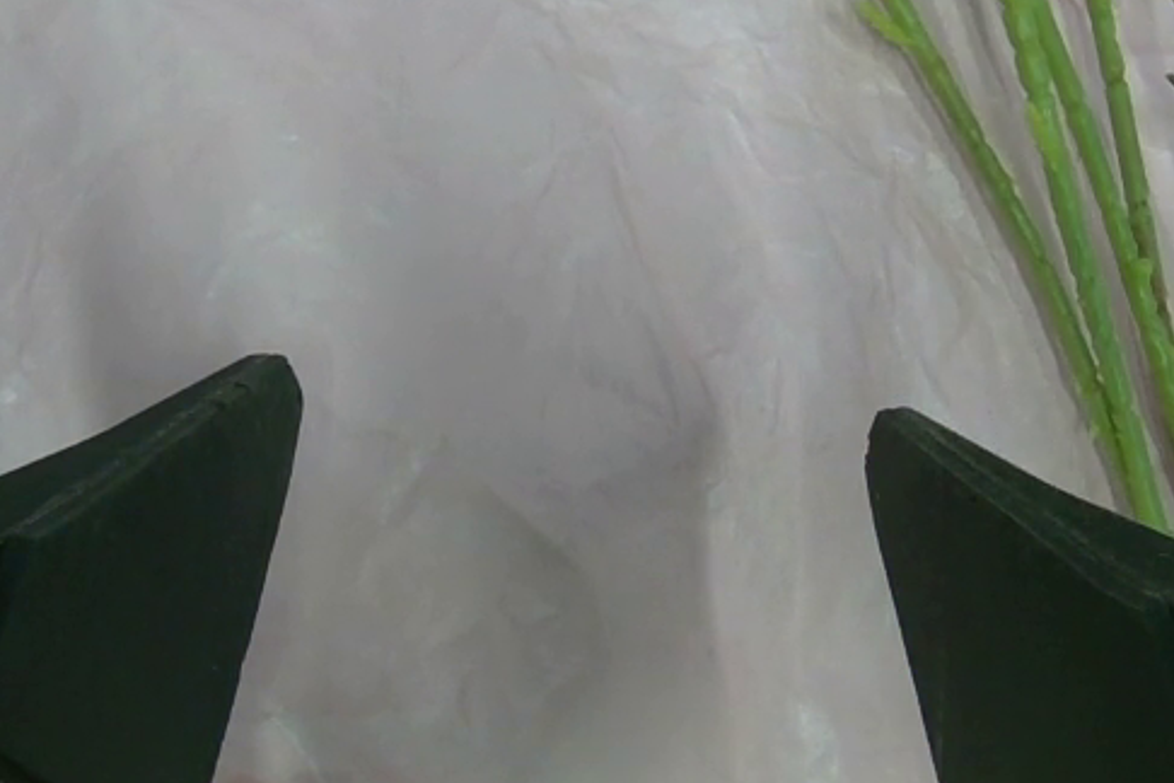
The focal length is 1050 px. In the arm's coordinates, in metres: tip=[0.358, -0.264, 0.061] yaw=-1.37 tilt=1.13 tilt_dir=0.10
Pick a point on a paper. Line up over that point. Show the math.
Paper: at (126, 42)
Spot straight below the gripper: (521, 446)
Error right in the picture ≈ -0.075 m
Error up in the picture ≈ 0.068 m
Picture right, in the arm's axes = (cos(yaw), sin(yaw)) = (cos(-1.37), sin(-1.37)) = (0.199, -0.980)
Picture up, in the arm's axes = (-sin(yaw), cos(yaw)) = (0.980, 0.199)
Move = error right · picture right + error up · picture up = -0.075 · (0.199, -0.980) + 0.068 · (0.980, 0.199) = (0.052, 0.087) m
Target = tip + move = (0.358, -0.264) + (0.052, 0.087) = (0.410, -0.177) m
Distance to move = √(0.052² + 0.087²) = 0.101 m
Already lined up (within 0.02 m)? 0.101 ≥ 0.02, so no
